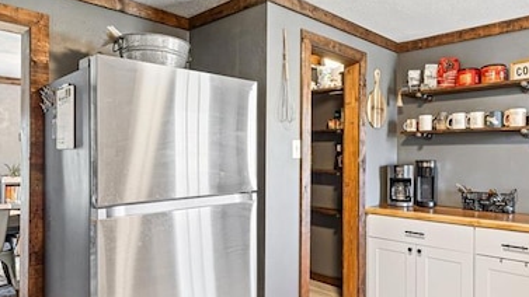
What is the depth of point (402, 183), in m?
3.197
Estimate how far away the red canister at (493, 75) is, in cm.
282.6
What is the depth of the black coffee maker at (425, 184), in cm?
314.3
